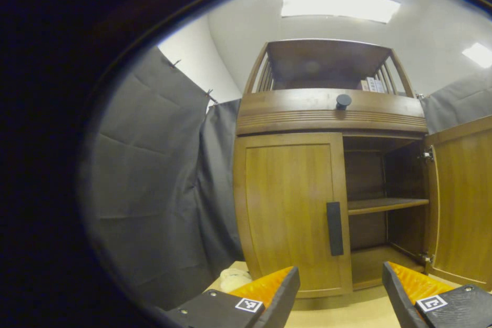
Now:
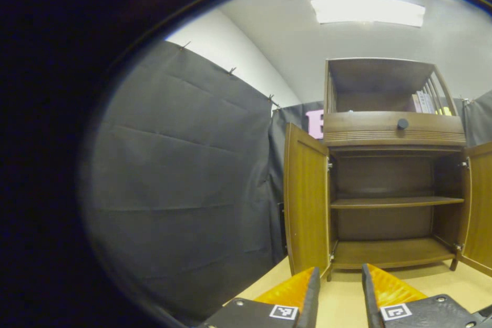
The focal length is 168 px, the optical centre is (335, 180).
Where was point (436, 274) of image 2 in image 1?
hidden
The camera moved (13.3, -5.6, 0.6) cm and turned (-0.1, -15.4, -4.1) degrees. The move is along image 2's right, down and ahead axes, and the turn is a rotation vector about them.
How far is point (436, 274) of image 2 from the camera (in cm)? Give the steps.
Same point in image 1: hidden, so can't triangulate
Depth by eye ≈ 50.0 cm
